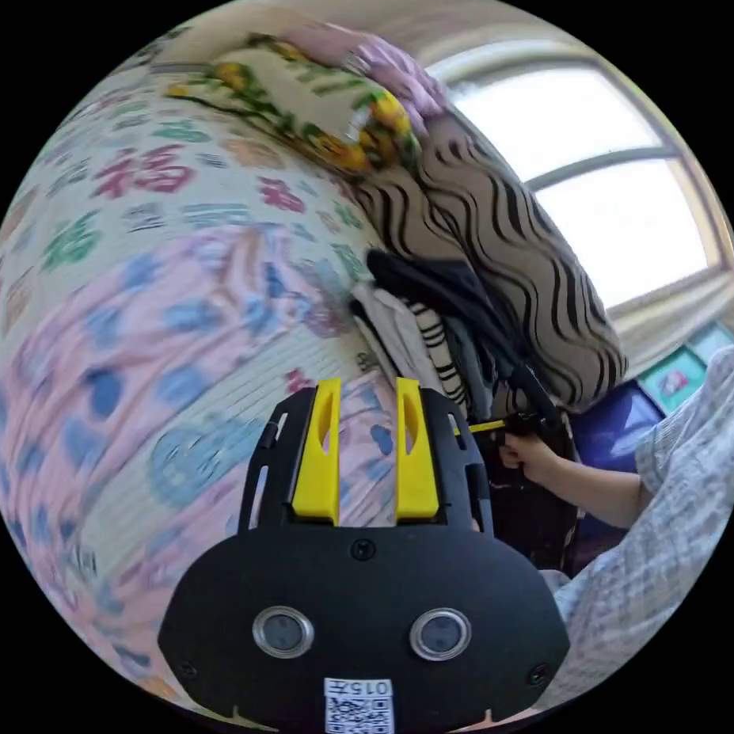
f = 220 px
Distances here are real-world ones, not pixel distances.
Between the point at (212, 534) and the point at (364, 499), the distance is 23 cm.
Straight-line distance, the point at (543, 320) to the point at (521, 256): 21 cm.
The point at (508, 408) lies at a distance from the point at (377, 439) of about 55 cm.
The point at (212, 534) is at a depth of 16 cm.
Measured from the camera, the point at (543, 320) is 55 cm away.
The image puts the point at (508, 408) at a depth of 66 cm.
